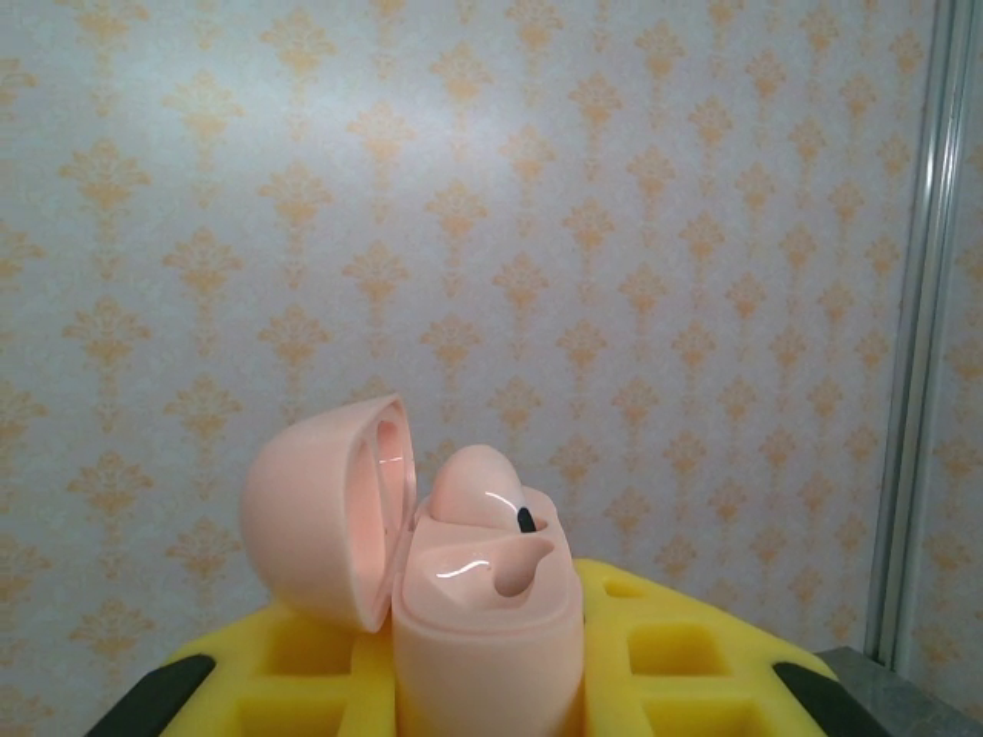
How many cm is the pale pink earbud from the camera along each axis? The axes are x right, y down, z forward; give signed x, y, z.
[-0.1, 1.6, 8.0]

